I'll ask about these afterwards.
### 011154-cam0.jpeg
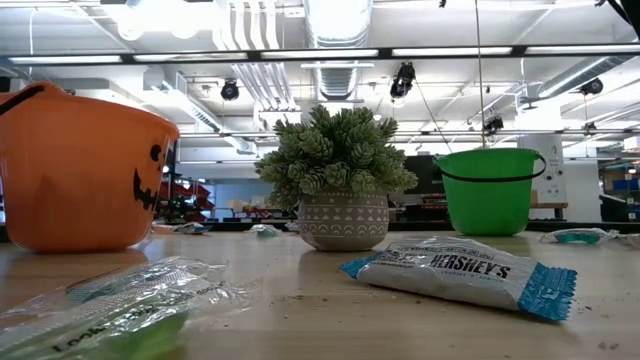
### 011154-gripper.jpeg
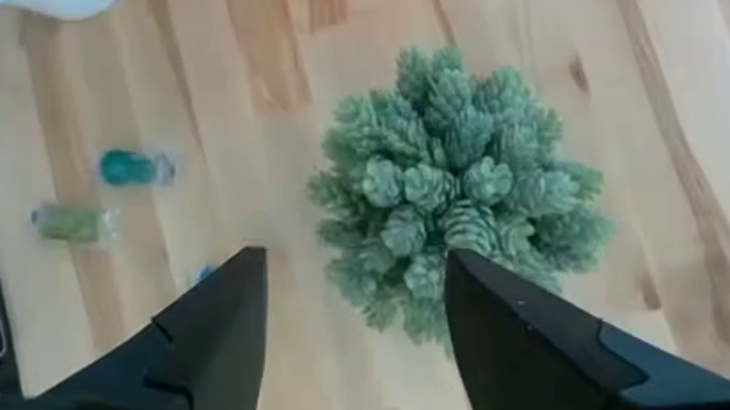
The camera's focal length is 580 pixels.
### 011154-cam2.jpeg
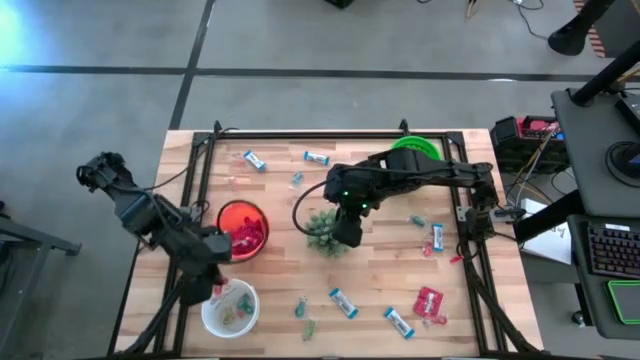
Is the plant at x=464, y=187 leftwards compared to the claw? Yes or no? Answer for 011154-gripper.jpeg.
No
